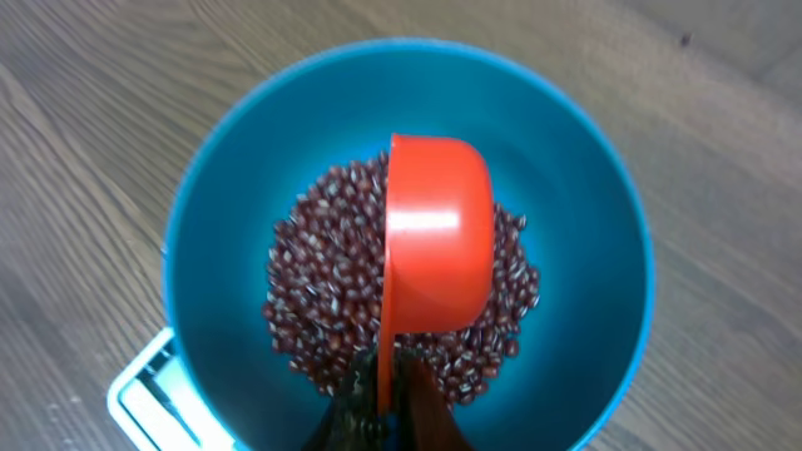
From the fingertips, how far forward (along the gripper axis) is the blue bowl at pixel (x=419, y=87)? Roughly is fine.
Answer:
about 12 cm
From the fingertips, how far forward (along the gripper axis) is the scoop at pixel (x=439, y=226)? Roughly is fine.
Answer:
about 2 cm
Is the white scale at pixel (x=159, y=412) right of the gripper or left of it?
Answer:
left
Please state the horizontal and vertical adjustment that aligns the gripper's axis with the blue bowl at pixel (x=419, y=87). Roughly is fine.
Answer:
right: 1 cm / up: 5 cm
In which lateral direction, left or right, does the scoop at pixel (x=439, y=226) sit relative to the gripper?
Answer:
right
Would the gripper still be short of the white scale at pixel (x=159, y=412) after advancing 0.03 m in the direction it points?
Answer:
yes
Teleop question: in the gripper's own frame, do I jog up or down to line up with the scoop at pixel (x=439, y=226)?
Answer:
up
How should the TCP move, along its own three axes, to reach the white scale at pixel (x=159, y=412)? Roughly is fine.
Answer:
left: 12 cm / down: 10 cm / forward: 7 cm
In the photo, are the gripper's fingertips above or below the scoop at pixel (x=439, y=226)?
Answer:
below
